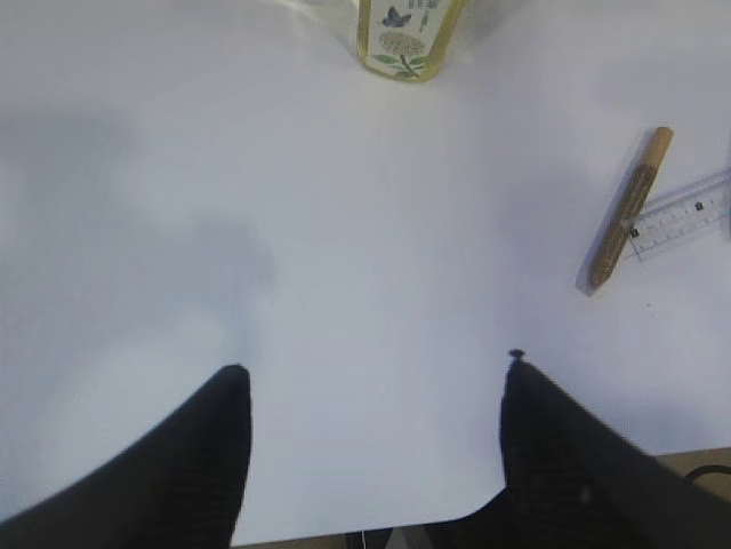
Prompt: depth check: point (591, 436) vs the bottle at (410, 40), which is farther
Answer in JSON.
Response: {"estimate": "bottle at (410, 40)"}

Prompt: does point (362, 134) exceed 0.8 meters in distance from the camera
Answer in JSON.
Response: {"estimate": false}

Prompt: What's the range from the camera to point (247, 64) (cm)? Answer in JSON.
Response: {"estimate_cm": 39}

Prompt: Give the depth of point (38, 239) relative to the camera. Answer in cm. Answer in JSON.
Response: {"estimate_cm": 36}

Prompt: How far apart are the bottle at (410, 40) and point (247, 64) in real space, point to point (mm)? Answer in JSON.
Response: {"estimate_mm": 119}

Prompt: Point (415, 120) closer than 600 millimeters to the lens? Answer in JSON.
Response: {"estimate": true}

